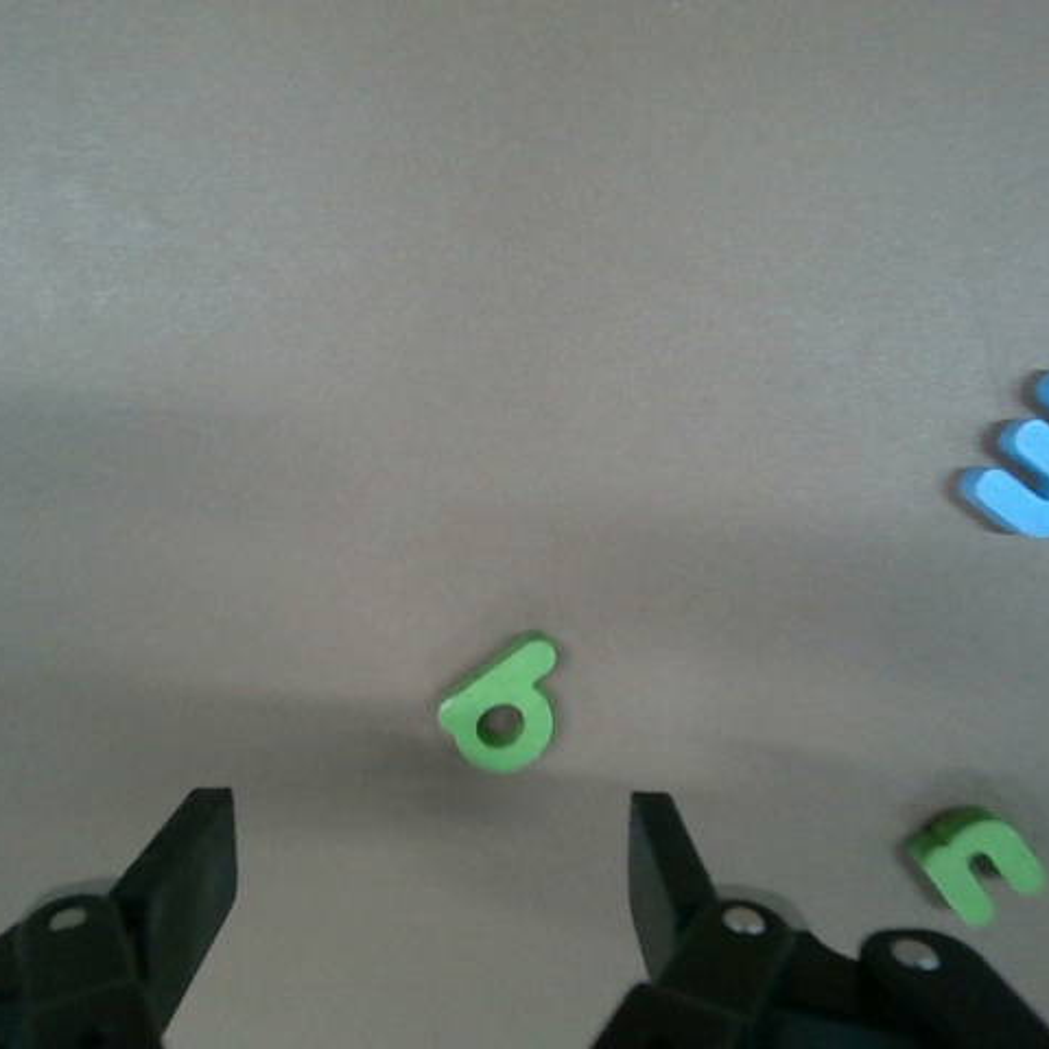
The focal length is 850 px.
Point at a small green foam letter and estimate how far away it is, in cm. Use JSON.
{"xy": [508, 682], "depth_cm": 19.8}
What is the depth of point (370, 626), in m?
0.205
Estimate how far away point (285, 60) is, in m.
0.185
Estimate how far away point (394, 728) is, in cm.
20.9
